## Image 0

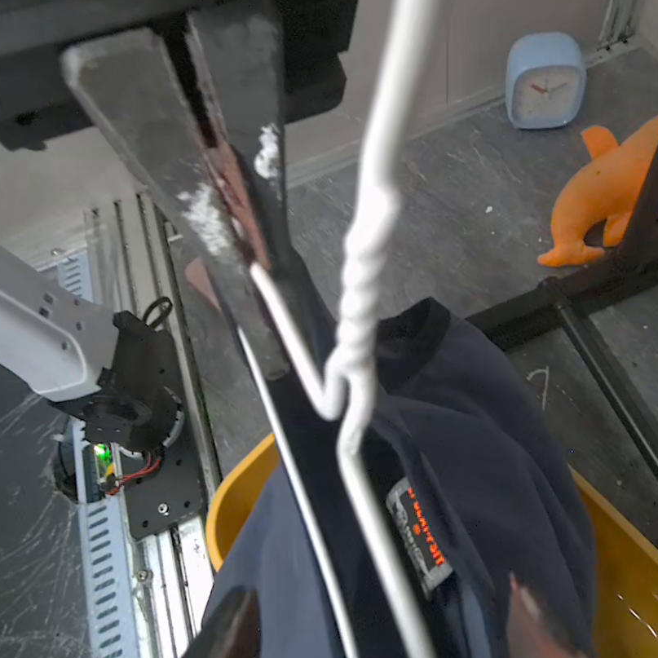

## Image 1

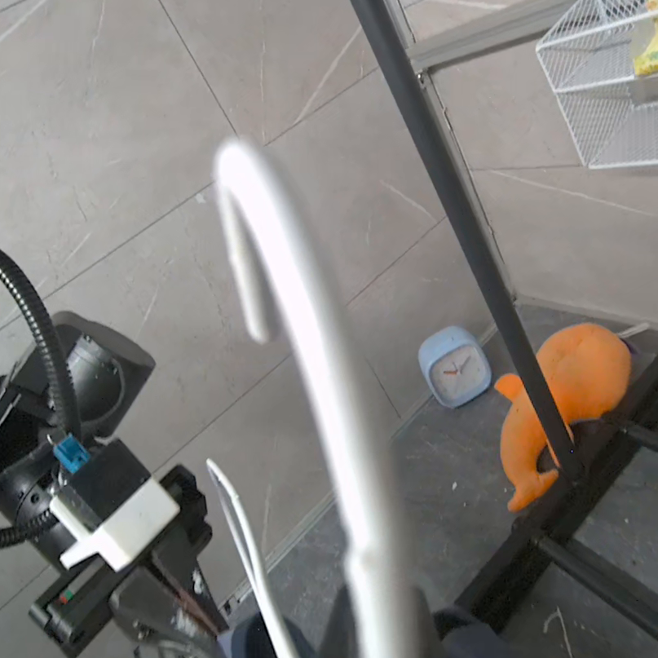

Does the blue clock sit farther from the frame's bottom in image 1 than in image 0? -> No
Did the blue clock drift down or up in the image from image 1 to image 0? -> Up
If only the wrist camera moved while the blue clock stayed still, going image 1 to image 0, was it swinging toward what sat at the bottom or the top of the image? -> The bottom
